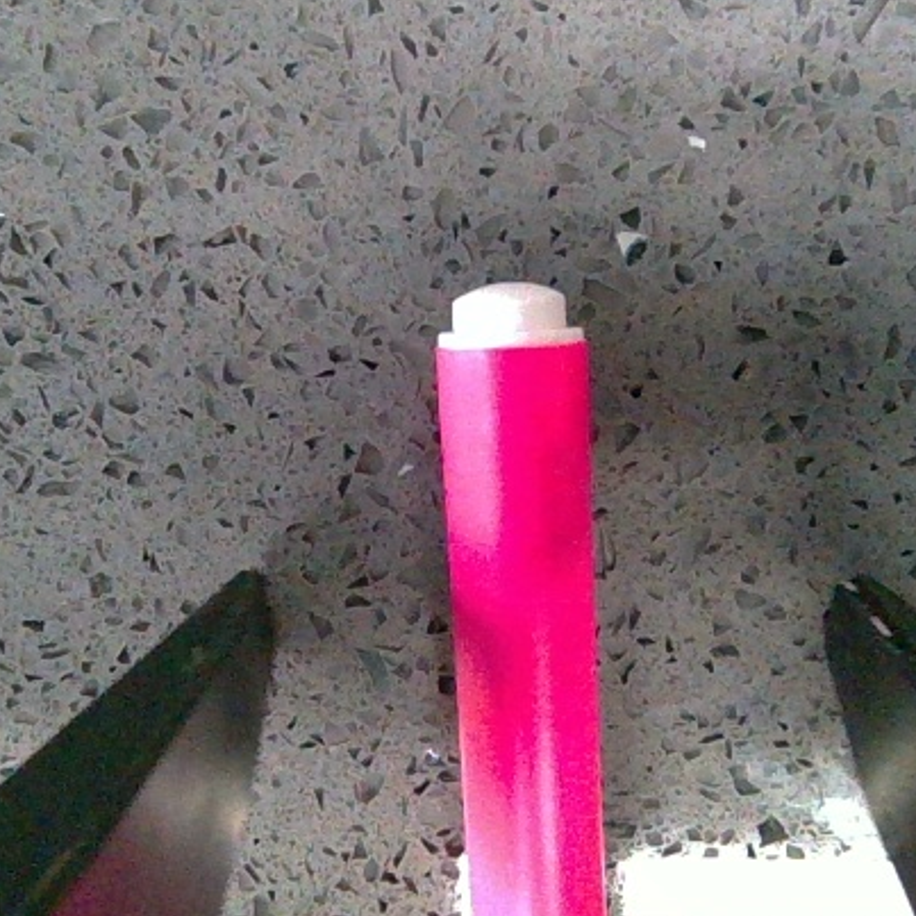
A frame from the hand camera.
Input: How far are you from the pink pen near (512,364)? Measure from the fingertips.
Output: The distance from the fingertips to the pink pen near (512,364) is 1.2 in.
